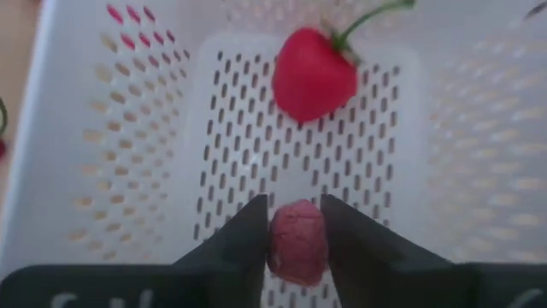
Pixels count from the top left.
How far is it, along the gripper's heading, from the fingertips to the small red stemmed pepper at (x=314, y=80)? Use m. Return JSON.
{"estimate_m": 0.034}
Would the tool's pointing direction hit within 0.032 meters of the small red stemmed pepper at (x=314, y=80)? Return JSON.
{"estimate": false}
